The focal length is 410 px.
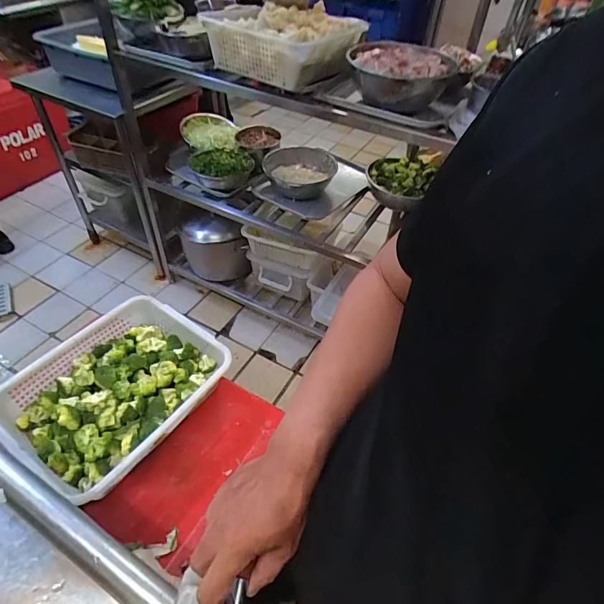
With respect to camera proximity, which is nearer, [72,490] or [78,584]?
[78,584]

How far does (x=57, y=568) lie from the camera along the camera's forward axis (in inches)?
21.02

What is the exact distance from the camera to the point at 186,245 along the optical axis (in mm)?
1597

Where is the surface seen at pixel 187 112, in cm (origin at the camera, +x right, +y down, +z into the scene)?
(-41.5, -68.6, 148.3)

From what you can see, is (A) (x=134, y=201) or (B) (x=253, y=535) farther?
(A) (x=134, y=201)

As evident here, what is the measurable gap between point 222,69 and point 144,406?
84.0cm

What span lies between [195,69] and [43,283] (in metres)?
1.24

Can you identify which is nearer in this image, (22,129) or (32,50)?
(22,129)

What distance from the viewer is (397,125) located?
985 millimetres

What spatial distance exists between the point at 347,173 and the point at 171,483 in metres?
1.19

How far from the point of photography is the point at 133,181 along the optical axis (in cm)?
161.2

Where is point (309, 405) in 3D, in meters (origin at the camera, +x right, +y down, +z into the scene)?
(0.008, 0.106, 0.418)

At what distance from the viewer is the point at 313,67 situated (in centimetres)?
101.0

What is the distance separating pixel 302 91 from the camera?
1038 mm

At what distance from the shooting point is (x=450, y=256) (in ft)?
1.09

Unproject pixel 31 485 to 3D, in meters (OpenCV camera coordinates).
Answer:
(-0.384, 0.261, 0.581)

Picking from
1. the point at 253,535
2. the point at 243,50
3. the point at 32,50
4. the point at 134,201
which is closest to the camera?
the point at 253,535

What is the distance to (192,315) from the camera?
175.7 centimetres

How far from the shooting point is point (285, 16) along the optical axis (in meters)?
0.97

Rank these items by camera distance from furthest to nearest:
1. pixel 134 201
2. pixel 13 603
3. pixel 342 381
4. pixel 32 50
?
pixel 32 50
pixel 134 201
pixel 13 603
pixel 342 381

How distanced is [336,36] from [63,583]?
46.86 inches

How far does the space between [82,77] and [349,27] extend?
3.056 ft

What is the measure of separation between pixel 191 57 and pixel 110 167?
0.71 m
